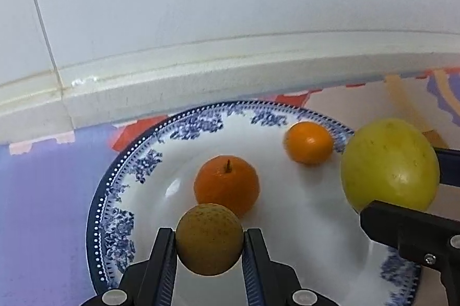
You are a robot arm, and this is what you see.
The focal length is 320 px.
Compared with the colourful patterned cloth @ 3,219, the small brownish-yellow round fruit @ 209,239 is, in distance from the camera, closer.
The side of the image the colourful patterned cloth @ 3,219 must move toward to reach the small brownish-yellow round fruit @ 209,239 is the right.
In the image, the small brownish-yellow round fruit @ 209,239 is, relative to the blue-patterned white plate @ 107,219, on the right.
